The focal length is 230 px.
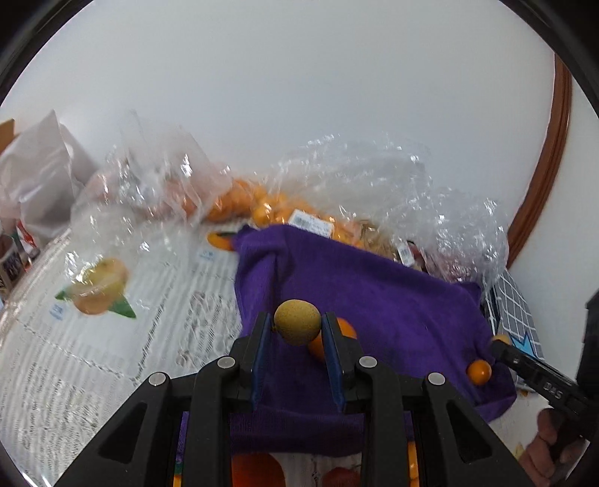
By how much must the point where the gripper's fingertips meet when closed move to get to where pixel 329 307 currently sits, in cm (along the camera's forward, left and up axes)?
(9.8, -3.4, -1.3)

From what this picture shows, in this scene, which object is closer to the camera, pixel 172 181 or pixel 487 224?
pixel 172 181

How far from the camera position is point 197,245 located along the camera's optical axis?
9.40 inches

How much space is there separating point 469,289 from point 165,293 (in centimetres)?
43.2

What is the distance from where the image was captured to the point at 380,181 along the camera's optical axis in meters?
0.35

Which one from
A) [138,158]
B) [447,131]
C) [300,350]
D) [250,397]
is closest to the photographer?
[250,397]

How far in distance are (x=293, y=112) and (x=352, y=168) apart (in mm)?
131

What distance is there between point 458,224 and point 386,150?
195 mm

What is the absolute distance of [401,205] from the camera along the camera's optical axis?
0.35m

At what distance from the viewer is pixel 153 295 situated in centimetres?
17.0

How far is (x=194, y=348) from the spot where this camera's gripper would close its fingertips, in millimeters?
84

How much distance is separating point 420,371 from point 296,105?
1.300 ft

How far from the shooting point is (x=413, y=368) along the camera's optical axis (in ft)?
0.64

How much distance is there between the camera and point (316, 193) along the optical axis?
1.074ft

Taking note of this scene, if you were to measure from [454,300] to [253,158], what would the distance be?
393 mm

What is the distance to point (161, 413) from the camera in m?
0.05

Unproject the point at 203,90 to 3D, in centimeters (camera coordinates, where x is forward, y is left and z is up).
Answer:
(27.1, 14.7, 27.0)

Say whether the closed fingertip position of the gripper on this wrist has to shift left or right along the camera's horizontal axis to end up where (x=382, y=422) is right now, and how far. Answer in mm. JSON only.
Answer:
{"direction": "right", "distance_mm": 24}

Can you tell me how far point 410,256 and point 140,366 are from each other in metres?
0.36

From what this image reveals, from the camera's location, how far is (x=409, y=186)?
1.153 feet

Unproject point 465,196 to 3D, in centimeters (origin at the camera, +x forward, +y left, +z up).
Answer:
(27.9, -26.5, 9.9)

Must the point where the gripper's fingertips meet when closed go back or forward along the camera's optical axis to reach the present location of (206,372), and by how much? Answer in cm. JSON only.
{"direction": "back", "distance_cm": 6.1}

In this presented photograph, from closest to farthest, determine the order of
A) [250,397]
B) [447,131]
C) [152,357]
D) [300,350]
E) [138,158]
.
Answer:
1. [250,397]
2. [152,357]
3. [300,350]
4. [138,158]
5. [447,131]

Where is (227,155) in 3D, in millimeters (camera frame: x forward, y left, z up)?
(338, 113, 171)

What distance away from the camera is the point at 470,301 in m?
0.29

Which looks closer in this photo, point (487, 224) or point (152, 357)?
point (152, 357)

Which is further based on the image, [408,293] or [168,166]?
[408,293]
